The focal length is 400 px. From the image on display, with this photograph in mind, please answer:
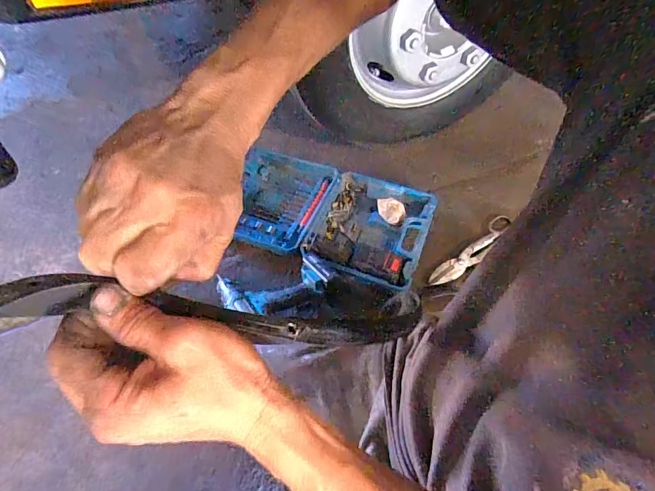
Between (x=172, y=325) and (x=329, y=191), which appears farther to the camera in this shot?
(x=329, y=191)

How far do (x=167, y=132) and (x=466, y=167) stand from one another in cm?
108.5

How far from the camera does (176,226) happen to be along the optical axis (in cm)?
20.2

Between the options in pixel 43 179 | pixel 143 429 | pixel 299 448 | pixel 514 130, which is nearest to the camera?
pixel 143 429

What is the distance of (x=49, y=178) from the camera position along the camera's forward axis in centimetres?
91.7

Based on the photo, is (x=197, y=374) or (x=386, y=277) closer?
(x=197, y=374)

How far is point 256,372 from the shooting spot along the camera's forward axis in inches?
8.67

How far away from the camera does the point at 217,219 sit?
217mm

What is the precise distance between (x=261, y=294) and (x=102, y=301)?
0.57 m

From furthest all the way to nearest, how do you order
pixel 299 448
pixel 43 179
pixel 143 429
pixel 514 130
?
1. pixel 514 130
2. pixel 43 179
3. pixel 299 448
4. pixel 143 429

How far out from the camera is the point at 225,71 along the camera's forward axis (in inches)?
9.59

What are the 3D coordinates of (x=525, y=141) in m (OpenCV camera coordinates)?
(0.544, -0.287, 1.108)

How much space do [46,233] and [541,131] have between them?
1268 mm

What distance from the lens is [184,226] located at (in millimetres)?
204

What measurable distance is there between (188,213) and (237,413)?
0.354 feet

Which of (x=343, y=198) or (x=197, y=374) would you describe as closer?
(x=197, y=374)

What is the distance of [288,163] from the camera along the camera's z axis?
3.410 feet

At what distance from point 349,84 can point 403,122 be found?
20.3 cm

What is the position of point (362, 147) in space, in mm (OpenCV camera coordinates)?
(98, -276, 1124)

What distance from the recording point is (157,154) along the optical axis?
0.21 meters

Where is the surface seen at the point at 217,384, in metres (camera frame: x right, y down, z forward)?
(-0.056, 0.071, 0.204)

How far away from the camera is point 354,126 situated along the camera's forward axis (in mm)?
1070

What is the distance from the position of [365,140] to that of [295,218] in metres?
0.33
